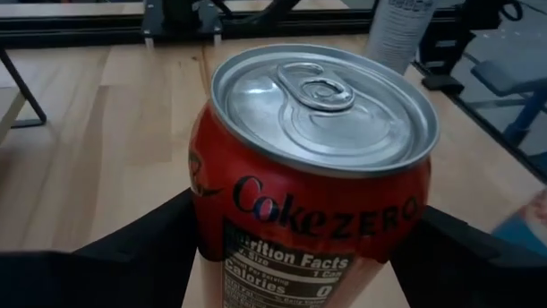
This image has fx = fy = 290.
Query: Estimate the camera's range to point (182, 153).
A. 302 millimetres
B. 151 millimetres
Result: A
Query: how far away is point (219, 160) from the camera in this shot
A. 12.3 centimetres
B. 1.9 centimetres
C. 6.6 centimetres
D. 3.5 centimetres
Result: C
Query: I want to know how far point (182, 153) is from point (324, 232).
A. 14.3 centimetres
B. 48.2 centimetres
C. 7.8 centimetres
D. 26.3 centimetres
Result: D
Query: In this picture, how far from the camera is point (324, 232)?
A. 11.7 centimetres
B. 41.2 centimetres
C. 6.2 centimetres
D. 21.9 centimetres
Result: C
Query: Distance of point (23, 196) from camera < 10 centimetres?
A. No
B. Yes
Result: A
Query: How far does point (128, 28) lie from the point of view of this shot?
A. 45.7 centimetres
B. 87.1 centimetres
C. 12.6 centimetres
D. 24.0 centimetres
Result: A
